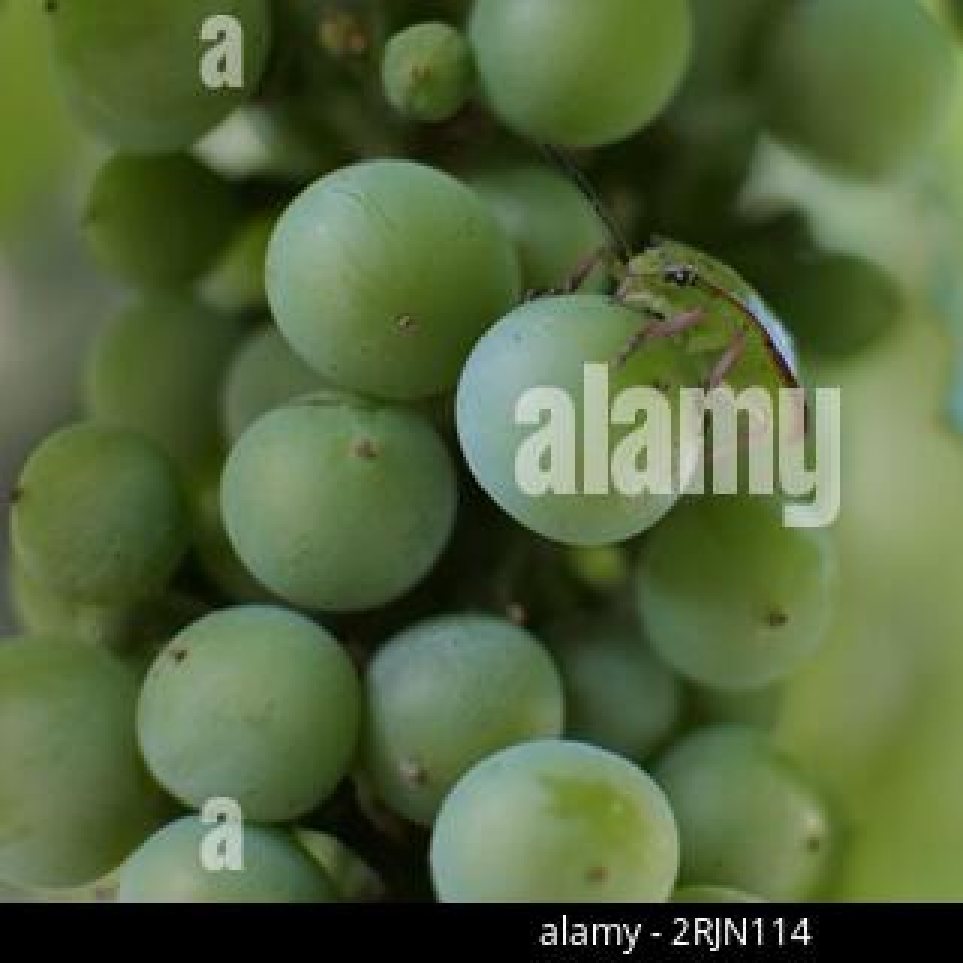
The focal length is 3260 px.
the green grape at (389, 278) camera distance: 0.168 metres
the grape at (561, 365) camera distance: 0.163 metres
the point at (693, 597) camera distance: 0.181 metres
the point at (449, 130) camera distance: 0.185 metres
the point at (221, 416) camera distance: 0.191 metres
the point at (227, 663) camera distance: 0.170 metres
